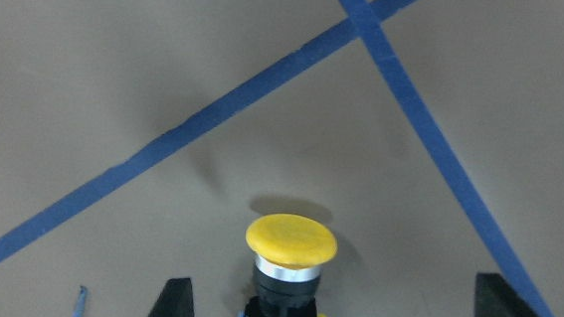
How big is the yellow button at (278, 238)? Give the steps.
True size ≈ 3.8 cm
Edges: (247, 232), (337, 250)
Size in the image = √((337 - 247)² + (250 - 232)²) = 92 px
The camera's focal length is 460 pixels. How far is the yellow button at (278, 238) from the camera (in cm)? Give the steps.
Distance = focal length · true size / size in the image = 460 · 3.8 / 92 = 19.0 cm
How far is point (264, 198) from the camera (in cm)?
21.7
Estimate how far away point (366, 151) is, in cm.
21.2
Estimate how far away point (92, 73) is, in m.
0.210
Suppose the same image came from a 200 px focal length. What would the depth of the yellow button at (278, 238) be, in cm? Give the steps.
Distance = focal length · true size / size in the image = 200 · 3.8 / 92 = 8.3 cm
